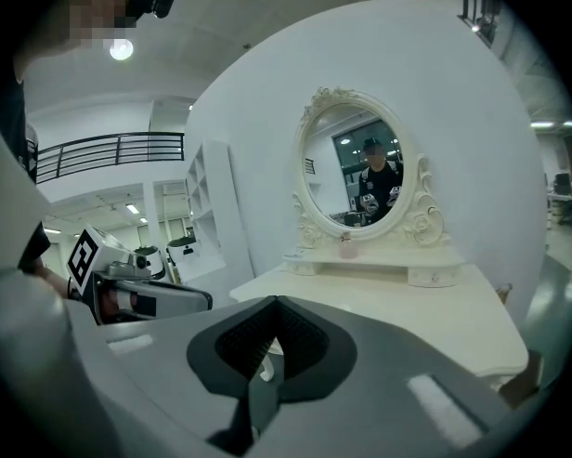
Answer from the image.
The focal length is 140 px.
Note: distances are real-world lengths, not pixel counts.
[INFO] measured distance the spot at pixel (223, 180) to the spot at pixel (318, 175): 34.4 inches
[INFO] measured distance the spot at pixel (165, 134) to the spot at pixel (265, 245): 142.6 inches
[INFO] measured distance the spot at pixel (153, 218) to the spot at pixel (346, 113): 124.6 inches
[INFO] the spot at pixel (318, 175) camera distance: 26.1 inches
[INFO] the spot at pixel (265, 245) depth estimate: 42.9 inches
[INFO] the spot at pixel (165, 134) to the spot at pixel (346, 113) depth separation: 68.3 inches
